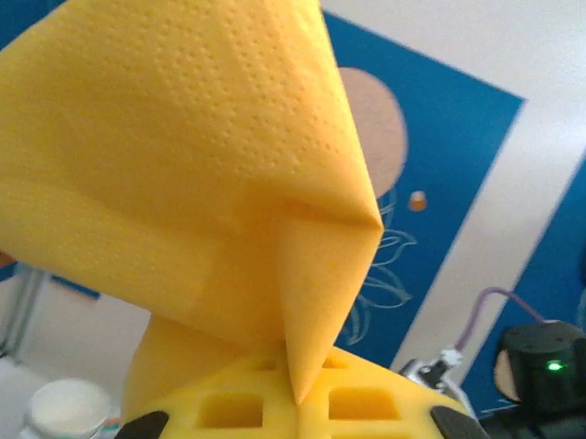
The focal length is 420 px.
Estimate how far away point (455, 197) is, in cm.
69.1
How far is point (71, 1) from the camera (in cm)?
6.8
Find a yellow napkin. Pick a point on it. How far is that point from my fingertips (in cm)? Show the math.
Where the fingertips would meet: at (299, 365), depth ≈ 9.4 cm
Yellow napkin: at (155, 149), depth ≈ 7.5 cm
Ahead = object depth - fingertip depth = 7.5 - 9.4 = -1.9 cm
Right of the fingertips ≈ -2.6 cm
Down from the fingertips ≈ -4.6 cm
Total distance = √(ahead² + right² + down²) = √((-1.9)² + (-2.6)² + (-4.6)²) = 5.6 cm
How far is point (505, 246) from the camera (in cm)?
69.5
